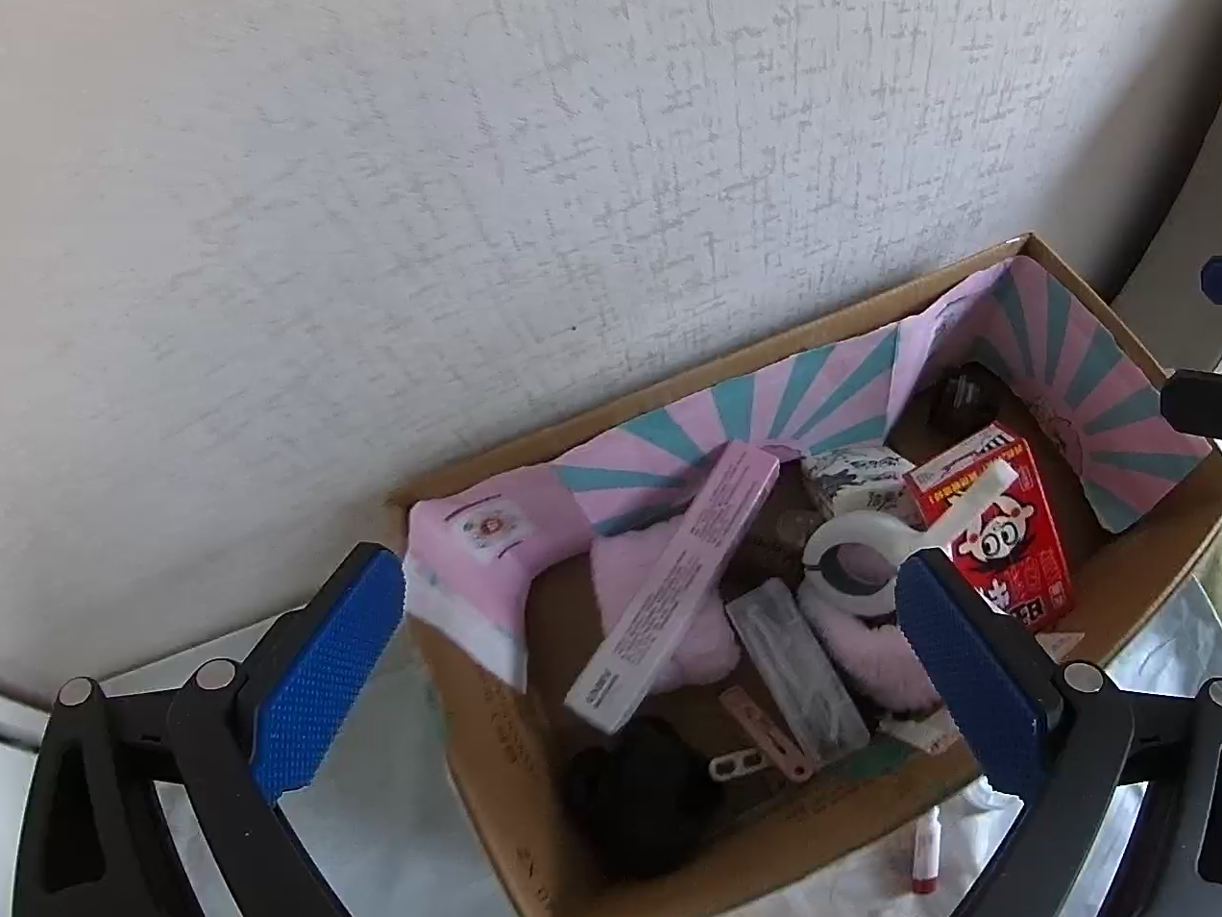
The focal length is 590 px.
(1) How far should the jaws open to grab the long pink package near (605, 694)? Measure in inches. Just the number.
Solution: 0.8
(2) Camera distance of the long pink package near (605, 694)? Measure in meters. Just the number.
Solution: 0.197
